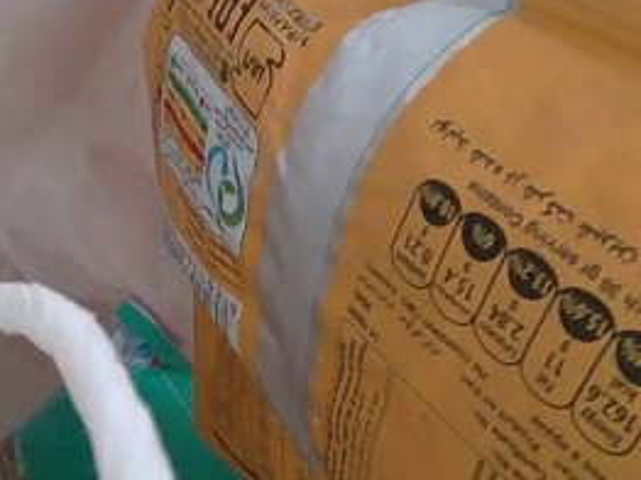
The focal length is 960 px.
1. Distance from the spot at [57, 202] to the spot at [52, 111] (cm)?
5.1 cm
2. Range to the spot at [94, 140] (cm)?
27.3 cm
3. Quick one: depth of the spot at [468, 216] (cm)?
11.7 cm
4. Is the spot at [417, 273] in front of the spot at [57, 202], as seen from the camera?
yes
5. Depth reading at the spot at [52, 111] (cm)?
25.7 cm
